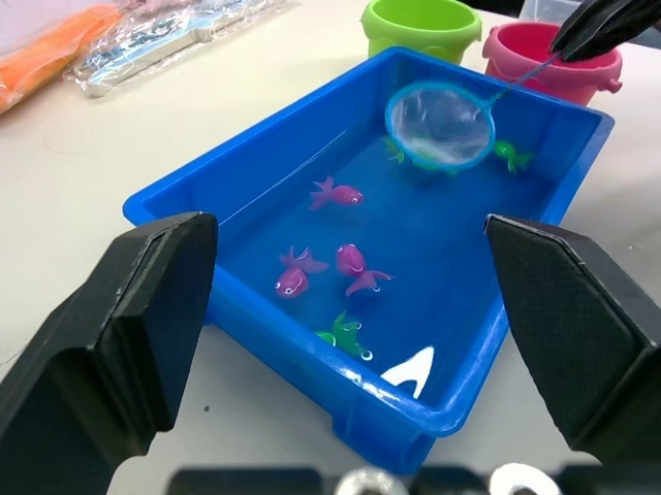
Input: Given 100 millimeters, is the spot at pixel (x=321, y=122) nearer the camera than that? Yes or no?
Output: no
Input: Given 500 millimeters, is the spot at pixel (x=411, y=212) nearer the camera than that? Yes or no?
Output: yes
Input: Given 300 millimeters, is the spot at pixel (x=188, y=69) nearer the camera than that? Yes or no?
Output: no
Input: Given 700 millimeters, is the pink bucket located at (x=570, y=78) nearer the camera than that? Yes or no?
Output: yes
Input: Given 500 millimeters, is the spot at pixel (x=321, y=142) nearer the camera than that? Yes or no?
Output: yes
